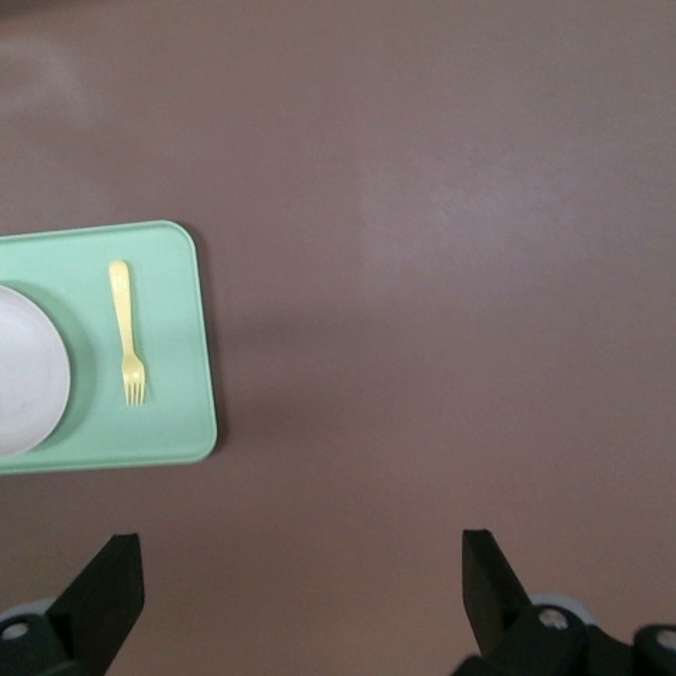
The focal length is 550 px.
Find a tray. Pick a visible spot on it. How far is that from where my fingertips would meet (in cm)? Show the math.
Where the fingertips would meet: at (302, 538), depth ≈ 16.4 cm
Tray: at (58, 268), depth ≈ 59.5 cm
Forward = object depth − fingertip depth = 59.5 − 16.4 = 43.1 cm
Right of the fingertips ≈ -29.7 cm
Down from the fingertips ≈ -13.9 cm
Distance = √(forward² + right² + down²) = √(43.1² + (-29.7)² + (-13.9)²) = 54.2 cm
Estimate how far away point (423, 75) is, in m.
0.545
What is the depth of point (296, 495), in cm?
61.4
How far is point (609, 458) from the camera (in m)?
0.586
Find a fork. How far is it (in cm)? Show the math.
Location: (133, 369)
Opposite edges: (119, 260), (137, 404)
Size in pixels = √((137 − 119)² + (404 − 260)²) = 145 px
Actual size ≈ 16.0 cm
Depth = focal length × actual size / size in pixels = 550 × 16.0 / 145 = 60.7 cm
